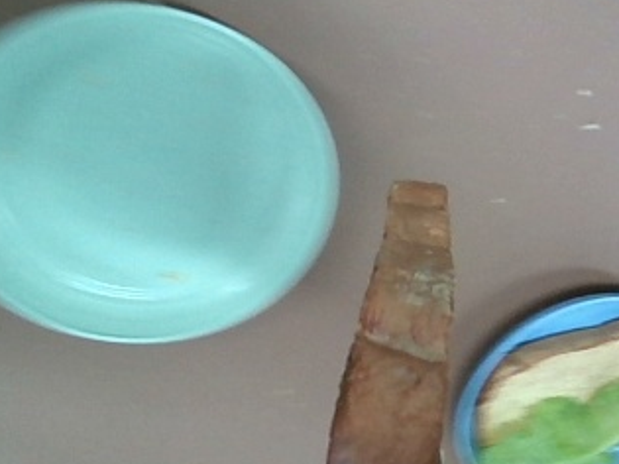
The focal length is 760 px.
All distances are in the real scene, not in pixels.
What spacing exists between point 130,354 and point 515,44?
311 mm

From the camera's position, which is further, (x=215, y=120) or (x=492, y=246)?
(x=492, y=246)

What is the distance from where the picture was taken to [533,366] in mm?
548

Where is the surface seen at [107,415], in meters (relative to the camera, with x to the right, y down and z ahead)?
(-0.131, 0.121, 0.535)

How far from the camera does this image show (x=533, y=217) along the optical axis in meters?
0.51

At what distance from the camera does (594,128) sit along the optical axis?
48.1 centimetres

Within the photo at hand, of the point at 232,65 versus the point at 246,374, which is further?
the point at 246,374

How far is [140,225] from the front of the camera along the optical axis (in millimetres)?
463

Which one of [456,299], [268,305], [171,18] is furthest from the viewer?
[456,299]

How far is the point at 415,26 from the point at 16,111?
0.21 metres

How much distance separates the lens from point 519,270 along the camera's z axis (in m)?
0.53

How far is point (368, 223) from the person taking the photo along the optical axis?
490 millimetres

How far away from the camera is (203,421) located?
0.55 meters

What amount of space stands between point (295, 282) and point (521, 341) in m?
0.18

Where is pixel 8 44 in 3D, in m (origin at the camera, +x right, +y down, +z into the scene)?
(-0.147, -0.093, 0.401)

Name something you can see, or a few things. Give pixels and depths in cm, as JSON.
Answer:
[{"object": "held slice", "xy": [393, 394], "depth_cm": 12.3}]

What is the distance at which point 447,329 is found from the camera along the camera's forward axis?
0.13m

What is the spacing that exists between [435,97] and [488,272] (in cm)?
14.2
